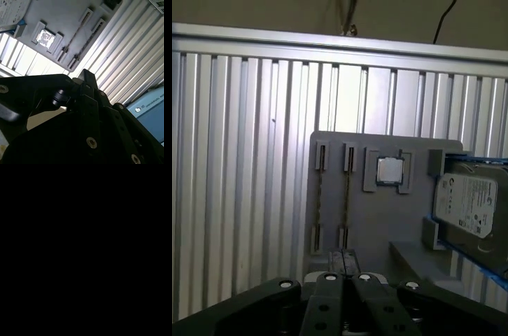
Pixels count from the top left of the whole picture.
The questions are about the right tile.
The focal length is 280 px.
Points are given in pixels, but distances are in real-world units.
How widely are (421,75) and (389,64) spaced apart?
46 millimetres

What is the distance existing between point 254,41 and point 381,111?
7.44 inches

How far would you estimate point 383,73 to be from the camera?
0.374m

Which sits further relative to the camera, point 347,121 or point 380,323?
point 347,121

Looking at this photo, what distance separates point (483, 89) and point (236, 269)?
1.375 ft

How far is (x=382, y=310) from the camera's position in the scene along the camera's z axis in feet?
0.275

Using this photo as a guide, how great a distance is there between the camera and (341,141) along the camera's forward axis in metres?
0.365

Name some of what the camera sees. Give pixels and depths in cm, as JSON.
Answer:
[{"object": "ram", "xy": [347, 199], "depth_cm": 36.7}, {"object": "grey holder tray", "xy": [377, 224], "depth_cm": 37.8}, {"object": "square processor", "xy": [390, 171], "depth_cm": 36.4}]

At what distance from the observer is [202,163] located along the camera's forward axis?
14.00 inches

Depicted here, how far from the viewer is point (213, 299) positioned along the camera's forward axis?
0.365m

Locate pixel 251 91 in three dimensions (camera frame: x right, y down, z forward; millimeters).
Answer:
(-117, -101, 357)

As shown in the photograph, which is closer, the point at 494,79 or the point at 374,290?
the point at 374,290

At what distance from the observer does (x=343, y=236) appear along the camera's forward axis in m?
0.359

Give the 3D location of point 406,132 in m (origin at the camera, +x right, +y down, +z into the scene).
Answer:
(0.089, -0.049, 0.381)

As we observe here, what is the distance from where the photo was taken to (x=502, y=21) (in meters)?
1.104

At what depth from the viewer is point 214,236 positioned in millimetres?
364

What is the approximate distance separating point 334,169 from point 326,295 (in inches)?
10.82

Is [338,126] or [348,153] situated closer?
[348,153]
